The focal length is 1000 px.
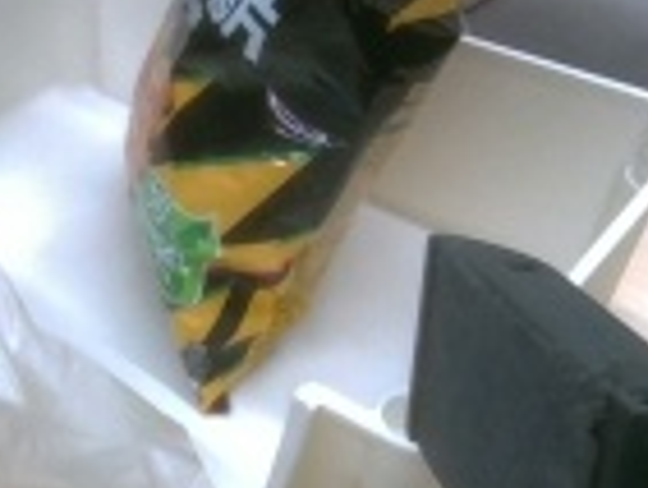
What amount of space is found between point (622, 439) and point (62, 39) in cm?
44.2

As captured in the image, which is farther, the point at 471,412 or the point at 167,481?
the point at 167,481

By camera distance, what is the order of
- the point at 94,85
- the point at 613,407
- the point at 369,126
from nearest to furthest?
the point at 613,407 < the point at 369,126 < the point at 94,85

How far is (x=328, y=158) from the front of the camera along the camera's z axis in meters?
0.306

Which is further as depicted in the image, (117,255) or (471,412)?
(117,255)

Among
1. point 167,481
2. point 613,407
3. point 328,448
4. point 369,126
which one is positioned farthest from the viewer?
point 369,126

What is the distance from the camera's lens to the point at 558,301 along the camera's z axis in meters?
0.092

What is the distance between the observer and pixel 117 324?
0.364 m

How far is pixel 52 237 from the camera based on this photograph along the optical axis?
1.312 ft

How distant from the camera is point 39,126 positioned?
462 millimetres

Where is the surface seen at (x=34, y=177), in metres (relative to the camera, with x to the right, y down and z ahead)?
(-0.128, -0.030, 0.431)

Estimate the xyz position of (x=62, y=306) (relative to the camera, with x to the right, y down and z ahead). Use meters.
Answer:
(-0.099, 0.024, 0.368)

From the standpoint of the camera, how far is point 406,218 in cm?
43.8

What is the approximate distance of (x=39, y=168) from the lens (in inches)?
17.13

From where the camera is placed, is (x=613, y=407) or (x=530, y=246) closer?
(x=613, y=407)

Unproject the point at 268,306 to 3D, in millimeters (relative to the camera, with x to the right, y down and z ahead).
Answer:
(-19, 21, 337)

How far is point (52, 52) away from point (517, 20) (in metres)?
1.643

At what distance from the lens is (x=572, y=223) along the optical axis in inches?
16.07

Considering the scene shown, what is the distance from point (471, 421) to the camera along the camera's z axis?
9.5cm

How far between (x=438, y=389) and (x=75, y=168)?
36.1 centimetres

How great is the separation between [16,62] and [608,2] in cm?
181.7

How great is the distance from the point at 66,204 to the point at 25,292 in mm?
58

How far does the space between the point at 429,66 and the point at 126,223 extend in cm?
16.1
